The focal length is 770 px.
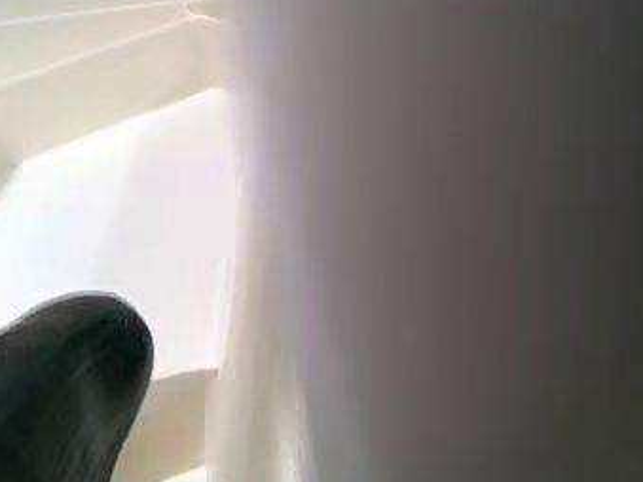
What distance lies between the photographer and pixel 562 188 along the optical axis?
5.8cm

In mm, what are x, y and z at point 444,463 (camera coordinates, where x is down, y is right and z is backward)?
(22, 12, -75)

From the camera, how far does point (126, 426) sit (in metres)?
0.089

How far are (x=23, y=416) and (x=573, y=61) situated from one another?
55 mm

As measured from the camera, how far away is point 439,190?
7.1 centimetres

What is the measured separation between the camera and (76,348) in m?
0.078

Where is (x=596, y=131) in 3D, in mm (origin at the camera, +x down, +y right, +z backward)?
(-8, 20, -55)

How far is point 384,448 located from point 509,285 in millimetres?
26

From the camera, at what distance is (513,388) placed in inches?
2.64

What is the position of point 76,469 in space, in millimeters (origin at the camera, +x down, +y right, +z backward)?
(23, -25, -77)

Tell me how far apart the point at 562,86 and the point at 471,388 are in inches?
1.12

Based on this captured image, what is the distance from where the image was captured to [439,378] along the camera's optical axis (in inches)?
2.77

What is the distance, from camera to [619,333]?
62 millimetres

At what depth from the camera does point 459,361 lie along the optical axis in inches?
2.70

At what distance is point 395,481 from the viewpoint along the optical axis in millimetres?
81

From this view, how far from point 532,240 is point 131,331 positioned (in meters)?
0.046
